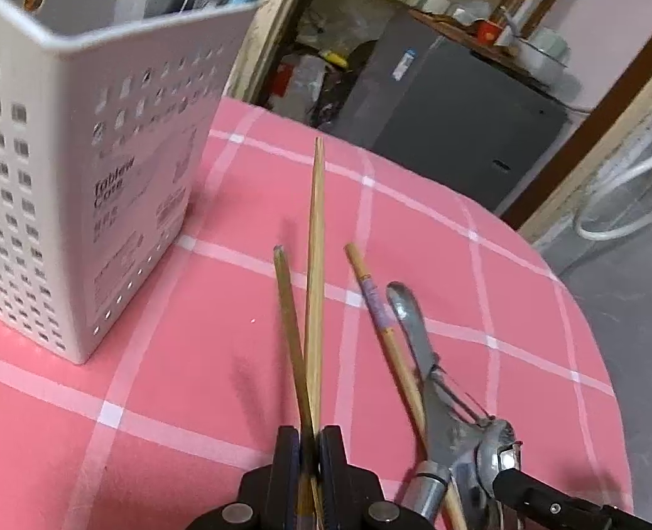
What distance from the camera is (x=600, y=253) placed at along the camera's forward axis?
738mm

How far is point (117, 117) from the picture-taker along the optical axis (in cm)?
8.6

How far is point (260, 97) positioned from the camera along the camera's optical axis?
1.41 meters

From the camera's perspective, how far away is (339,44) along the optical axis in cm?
162.5

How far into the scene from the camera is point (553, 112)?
95.8 cm

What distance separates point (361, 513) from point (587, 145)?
2.986ft

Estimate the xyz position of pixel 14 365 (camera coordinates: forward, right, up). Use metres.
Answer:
(0.124, -0.135, -0.036)

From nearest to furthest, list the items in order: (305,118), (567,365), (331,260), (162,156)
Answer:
1. (162,156)
2. (331,260)
3. (567,365)
4. (305,118)

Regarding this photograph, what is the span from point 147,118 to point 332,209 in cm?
16.9

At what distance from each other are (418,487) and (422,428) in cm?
3.7

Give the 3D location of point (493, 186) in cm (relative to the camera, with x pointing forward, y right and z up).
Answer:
(115.8, 53.5, 27.0)

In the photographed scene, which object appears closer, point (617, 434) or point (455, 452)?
point (455, 452)

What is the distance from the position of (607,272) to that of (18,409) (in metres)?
0.96

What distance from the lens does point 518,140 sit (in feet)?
3.38

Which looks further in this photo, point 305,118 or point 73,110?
point 305,118

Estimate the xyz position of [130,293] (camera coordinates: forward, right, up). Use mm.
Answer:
(167, -92, -11)

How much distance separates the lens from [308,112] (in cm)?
152.5

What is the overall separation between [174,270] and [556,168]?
882 millimetres

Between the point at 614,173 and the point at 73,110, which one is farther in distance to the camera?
the point at 614,173

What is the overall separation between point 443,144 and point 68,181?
3.613 ft

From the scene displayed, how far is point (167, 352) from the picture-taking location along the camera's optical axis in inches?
6.37

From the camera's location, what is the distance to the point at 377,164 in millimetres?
325

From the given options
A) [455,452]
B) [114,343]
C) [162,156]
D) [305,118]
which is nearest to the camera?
[162,156]
